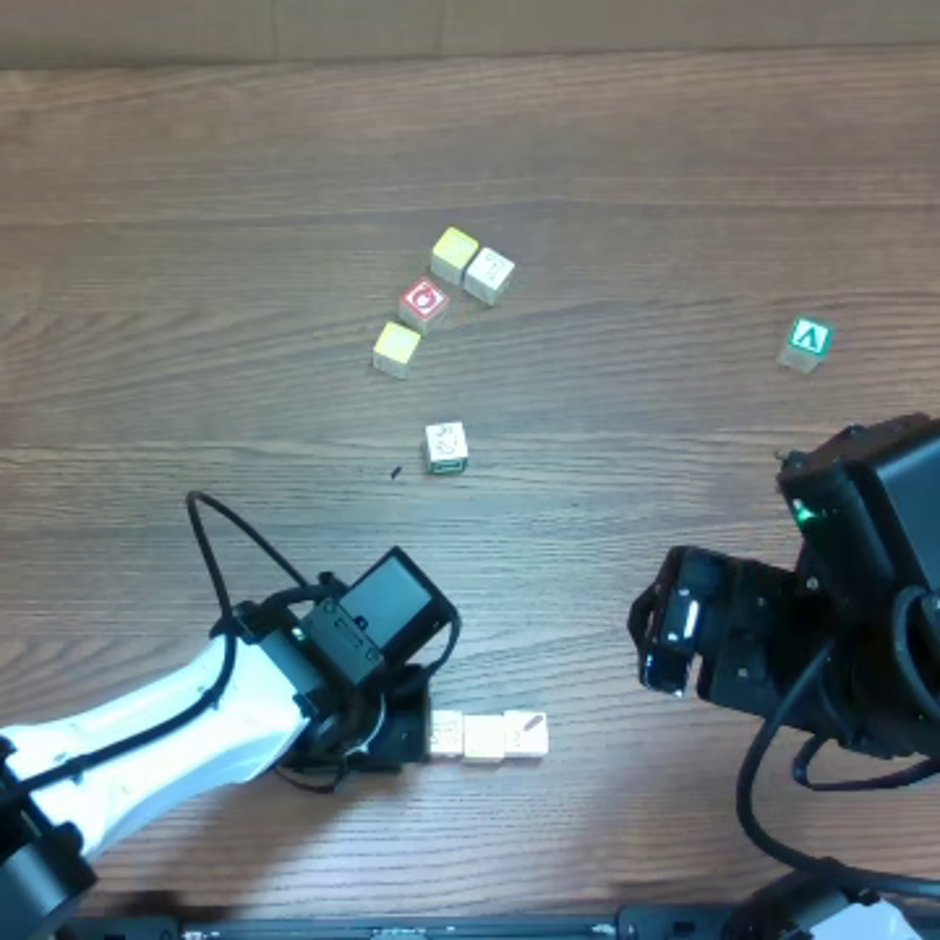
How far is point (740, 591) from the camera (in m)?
0.522
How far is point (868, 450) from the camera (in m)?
0.421
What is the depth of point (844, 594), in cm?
44.0
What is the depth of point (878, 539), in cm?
42.3
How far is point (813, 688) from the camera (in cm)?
49.2
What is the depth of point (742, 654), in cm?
52.1
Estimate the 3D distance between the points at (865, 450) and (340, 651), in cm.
33.2
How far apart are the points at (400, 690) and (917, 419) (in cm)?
41.9
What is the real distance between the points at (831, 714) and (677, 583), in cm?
8.5
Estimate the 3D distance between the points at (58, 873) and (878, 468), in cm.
32.1
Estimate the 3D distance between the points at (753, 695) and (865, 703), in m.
0.065
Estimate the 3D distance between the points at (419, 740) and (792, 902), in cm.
23.6
